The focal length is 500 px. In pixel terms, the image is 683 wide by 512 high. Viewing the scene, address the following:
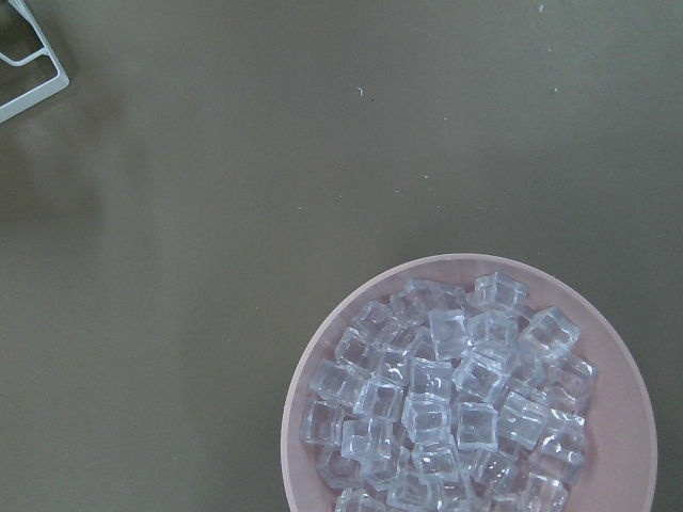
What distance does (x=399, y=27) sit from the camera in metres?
0.40

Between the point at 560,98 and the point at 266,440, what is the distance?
13.58 inches

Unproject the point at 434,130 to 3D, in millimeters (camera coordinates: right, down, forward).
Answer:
(72, -100, 388)

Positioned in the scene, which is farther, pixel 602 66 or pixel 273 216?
pixel 602 66

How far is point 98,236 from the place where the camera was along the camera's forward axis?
36.9 centimetres

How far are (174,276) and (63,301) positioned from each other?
0.267 ft

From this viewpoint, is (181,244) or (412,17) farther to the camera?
(412,17)

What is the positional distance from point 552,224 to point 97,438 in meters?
0.37

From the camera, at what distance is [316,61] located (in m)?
0.39

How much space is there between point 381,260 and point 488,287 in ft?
0.33

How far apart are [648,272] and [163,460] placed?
0.38 m

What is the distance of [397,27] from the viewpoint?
15.74 inches

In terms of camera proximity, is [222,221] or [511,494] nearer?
[511,494]

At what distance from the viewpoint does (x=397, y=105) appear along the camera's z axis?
1.280 ft

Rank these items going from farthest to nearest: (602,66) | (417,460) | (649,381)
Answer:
(602,66) > (649,381) > (417,460)

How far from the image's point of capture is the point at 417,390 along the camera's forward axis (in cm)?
29.8

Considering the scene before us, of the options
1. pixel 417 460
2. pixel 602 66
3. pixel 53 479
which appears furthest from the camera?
pixel 602 66

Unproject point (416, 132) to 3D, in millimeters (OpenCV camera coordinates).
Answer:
(58, -98, 387)

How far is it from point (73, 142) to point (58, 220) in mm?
61

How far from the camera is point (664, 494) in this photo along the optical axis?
13.90 inches

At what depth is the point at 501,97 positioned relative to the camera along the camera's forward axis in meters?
0.39

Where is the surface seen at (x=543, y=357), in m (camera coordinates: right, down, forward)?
(0.120, 0.059, 0.294)

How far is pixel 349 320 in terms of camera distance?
0.30m
